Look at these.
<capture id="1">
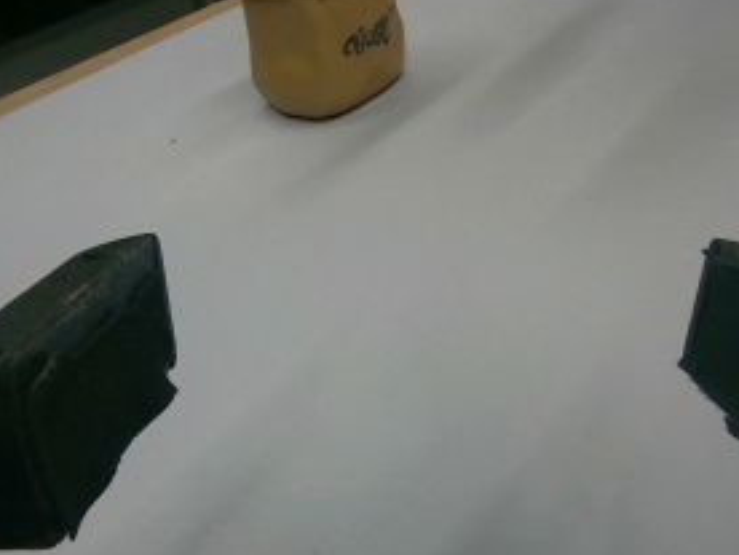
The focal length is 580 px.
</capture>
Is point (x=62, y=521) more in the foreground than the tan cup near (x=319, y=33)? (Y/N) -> Y
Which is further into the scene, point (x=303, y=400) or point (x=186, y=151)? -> point (x=186, y=151)
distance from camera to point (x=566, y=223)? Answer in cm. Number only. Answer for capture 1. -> 21.5
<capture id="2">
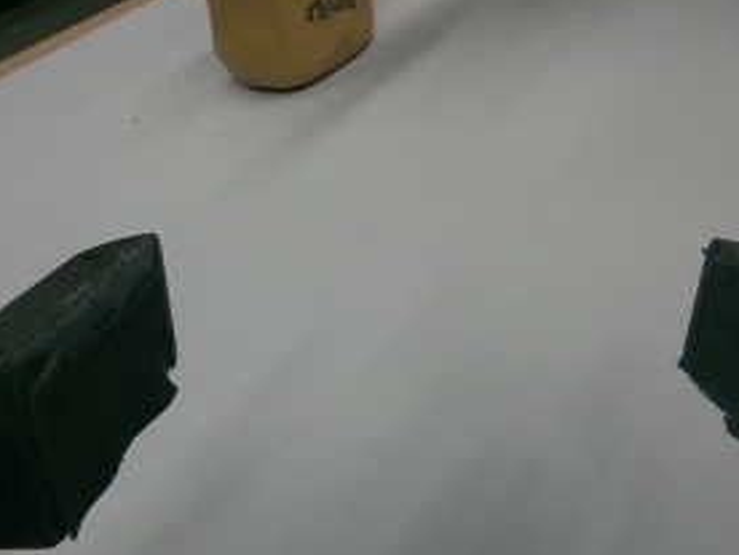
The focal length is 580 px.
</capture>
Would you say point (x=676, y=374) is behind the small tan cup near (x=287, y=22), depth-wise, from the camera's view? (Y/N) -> N
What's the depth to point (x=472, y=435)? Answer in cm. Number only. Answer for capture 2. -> 14.4
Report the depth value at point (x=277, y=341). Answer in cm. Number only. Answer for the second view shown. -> 17.9
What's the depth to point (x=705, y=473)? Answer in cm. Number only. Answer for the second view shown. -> 12.7
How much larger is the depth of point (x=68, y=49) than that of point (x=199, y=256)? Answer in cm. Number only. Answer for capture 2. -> 18.4
